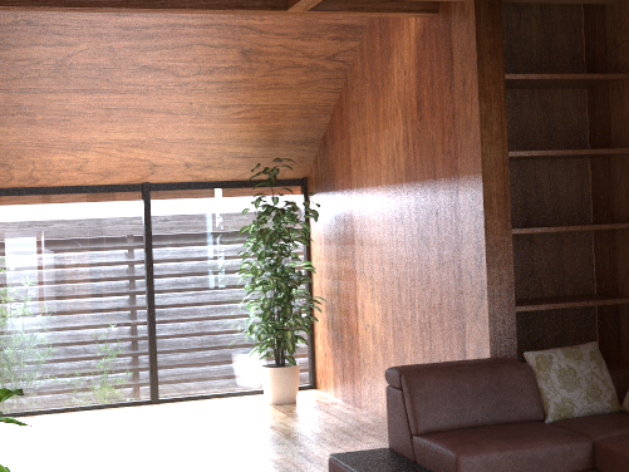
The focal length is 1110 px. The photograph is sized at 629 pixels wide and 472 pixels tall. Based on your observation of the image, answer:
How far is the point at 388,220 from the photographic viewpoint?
661 cm

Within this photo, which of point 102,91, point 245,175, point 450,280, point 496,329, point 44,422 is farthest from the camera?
point 245,175

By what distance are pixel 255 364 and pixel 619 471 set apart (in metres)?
4.09

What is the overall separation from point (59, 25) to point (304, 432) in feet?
8.98

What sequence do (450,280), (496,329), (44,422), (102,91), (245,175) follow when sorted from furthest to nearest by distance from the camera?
1. (245,175)
2. (44,422)
3. (102,91)
4. (450,280)
5. (496,329)

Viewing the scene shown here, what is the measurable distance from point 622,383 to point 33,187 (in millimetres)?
4277

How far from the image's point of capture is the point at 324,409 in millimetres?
7322

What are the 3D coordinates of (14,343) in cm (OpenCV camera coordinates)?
(-204, 73, 765)

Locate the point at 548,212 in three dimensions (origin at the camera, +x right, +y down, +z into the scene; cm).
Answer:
(125, -12, 592)

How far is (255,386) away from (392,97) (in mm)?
2686

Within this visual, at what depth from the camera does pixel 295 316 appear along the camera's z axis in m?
7.55

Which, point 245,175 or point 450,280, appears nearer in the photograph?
point 450,280

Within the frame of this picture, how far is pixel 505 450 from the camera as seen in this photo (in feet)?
14.6

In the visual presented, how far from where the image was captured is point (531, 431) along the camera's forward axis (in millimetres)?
4693

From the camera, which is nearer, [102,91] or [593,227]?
[593,227]

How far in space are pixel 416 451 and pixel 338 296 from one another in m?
2.88

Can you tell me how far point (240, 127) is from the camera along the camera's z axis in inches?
295

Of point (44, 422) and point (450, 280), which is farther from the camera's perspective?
point (44, 422)

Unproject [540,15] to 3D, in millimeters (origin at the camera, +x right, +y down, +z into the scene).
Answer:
(1210, -1180, 5900)

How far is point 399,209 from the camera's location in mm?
6420

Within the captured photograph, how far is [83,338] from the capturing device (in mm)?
7779

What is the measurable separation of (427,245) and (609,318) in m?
1.04

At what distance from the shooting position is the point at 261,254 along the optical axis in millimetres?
7593
